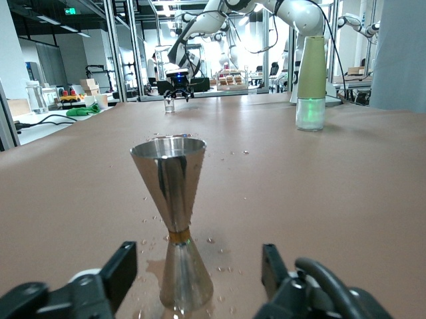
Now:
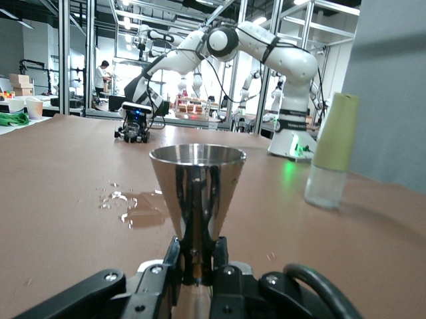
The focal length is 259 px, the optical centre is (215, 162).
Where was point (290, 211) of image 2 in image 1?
[278, 134]
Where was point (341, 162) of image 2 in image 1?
[316, 92]
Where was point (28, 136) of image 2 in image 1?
[100, 119]
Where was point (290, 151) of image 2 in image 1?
hidden
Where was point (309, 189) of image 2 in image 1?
[298, 118]
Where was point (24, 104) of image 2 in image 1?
[94, 101]
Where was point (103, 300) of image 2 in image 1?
on the gripper
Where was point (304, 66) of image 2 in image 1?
[306, 17]
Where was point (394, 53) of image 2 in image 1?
out of view
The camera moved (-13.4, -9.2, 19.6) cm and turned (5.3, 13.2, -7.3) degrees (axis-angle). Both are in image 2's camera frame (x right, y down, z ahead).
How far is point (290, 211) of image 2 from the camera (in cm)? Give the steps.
Same point in image 1: (278, 134)
Lens distortion: small
With the camera's turn undone = (278, 134) rotated by (-5.3, -13.2, 7.3) degrees = (219, 163)
Shift in x = 219 − 290 = -71 px
Pixels from centre = 219 − 215 = 4 px
Depth = (focal length × move right − pixels from centre × move ahead) ÷ shift = (259 × (-13.4) − 4 × 19.6) ÷ (-71) = (-3470.6 − 78.4) ÷ (-71) = -3549 ÷ (-71) = 50.0 cm
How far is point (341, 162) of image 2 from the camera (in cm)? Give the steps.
Same point in image 1: (316, 92)
Lens distortion: small
With the camera's turn undone = (316, 92) rotated by (-5.3, -13.2, 7.3) degrees = (257, 129)
Shift in x = 257 − 341 = -84 px
Pixels from centre = 257 − 215 = 42 px
Depth = (focal length × move right − pixels from centre × move ahead) ÷ shift = (259 × (-13.4) − 42 × 19.6) ÷ (-84) = (-3470.6 − 823.2) ÷ (-84) = -4293.8 ÷ (-84) = 51.1 cm
